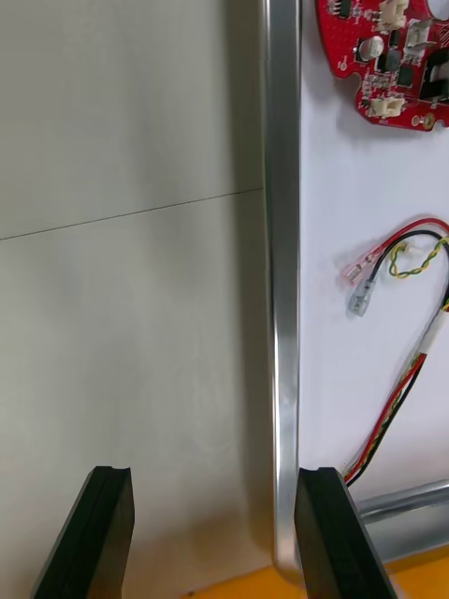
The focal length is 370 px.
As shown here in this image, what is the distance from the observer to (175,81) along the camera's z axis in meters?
0.130

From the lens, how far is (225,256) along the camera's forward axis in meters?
0.154

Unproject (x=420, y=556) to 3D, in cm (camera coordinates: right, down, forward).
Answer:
(11.8, 14.9, 21.1)

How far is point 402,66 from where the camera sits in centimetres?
13.5

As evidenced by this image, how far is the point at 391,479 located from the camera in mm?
220

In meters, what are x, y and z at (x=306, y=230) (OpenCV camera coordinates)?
(0.038, -0.029, 0.158)

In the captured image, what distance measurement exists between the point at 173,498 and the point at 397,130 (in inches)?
7.95

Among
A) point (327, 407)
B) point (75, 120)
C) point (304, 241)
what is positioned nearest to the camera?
point (75, 120)

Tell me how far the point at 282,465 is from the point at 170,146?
147 millimetres

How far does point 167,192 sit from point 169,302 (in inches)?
1.76

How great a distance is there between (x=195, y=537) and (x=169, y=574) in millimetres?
29

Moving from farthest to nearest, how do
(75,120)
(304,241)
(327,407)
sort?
(327,407)
(304,241)
(75,120)

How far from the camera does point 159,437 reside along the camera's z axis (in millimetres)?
176

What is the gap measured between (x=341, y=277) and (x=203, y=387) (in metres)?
0.082

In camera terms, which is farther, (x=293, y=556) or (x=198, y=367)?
(x=293, y=556)

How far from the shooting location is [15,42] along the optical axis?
117 mm

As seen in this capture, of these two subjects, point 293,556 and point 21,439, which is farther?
point 293,556

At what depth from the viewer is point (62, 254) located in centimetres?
14.0

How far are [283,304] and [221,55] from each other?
9.3 cm

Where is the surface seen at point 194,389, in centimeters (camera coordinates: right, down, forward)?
(-1.0, 4.2, 17.1)

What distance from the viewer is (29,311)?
144 mm

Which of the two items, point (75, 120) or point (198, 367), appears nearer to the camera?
point (75, 120)

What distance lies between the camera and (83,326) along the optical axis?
0.150m
